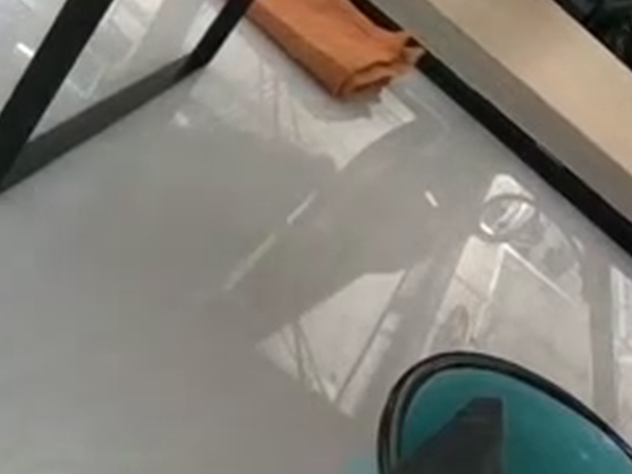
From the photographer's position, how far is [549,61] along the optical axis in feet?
0.977

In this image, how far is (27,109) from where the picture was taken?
29.6 cm

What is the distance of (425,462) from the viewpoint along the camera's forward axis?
0.084m

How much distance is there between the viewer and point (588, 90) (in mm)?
309

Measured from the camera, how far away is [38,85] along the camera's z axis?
29.2 cm

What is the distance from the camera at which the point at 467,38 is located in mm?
251

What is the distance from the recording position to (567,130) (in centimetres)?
25.4
